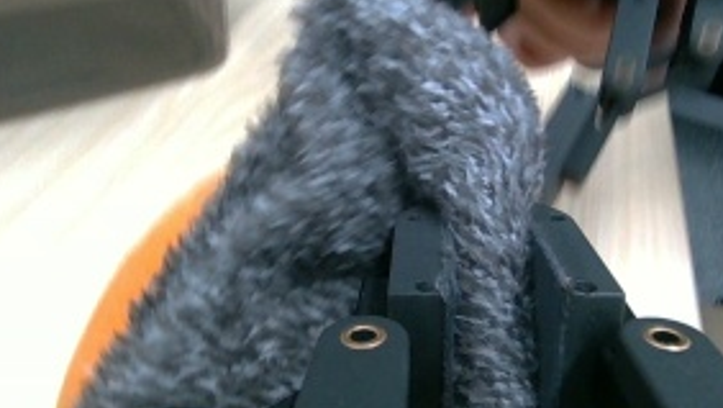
<question>Depth to the spot at x=449, y=60, please.
a: 0.04 metres
b: 0.09 metres
c: 0.38 metres
d: 0.18 metres</question>
<answer>b: 0.09 metres</answer>
<question>Depth to the spot at x=134, y=265, please.
a: 0.25 metres
b: 0.13 metres</question>
<answer>a: 0.25 metres</answer>
<question>Depth to the spot at x=73, y=55, please.
a: 0.08 metres
b: 0.13 metres
c: 0.31 metres
d: 0.20 metres</question>
<answer>c: 0.31 metres</answer>
